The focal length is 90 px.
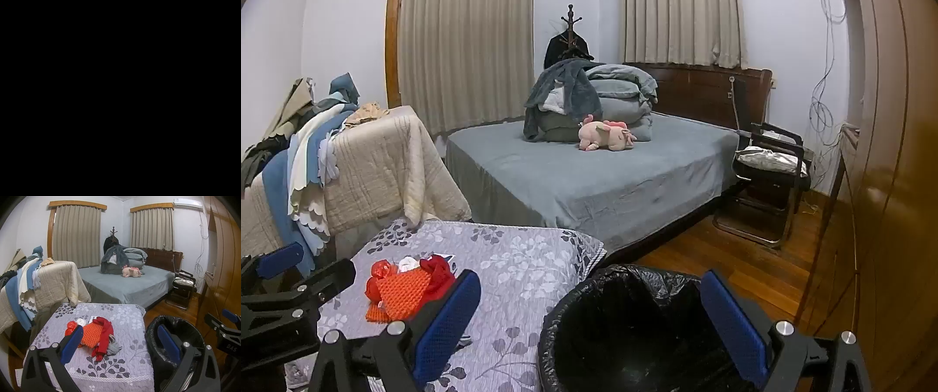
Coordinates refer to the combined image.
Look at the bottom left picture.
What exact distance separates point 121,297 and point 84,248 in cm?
225.3

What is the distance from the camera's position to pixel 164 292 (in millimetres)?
1574

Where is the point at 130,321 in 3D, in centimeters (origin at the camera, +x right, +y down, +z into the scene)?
(5.7, 12.3, 48.5)

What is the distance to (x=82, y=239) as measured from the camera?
2.063 m

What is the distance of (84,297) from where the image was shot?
76.6 centimetres

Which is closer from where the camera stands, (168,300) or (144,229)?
(168,300)

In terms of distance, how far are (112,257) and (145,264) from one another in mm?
1521

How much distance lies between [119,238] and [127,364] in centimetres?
352.9

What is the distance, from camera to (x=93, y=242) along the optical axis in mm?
2321

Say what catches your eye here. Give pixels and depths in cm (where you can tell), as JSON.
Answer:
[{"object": "white printed paper", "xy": [92, 318]}, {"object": "red fabric strip", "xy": [105, 335], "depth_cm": 33.1}, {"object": "grey floral quilted cover", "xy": [125, 316], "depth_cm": 52.1}, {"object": "grey cloth scrap", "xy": [114, 346], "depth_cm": 31.6}, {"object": "orange knobbly mat", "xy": [91, 334], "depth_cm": 32.4}, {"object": "beige quilt", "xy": [57, 282], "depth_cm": 52.8}]

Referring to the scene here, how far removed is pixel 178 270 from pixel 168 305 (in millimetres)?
820

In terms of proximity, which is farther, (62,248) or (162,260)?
(162,260)

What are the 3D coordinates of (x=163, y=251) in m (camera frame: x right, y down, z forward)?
(1.182, -1.318, 2.110)

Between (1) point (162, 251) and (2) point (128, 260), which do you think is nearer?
(2) point (128, 260)

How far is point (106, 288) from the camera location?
3.296ft

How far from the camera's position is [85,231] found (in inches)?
77.39

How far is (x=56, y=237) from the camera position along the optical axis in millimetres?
1522

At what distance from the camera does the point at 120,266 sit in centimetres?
148.2
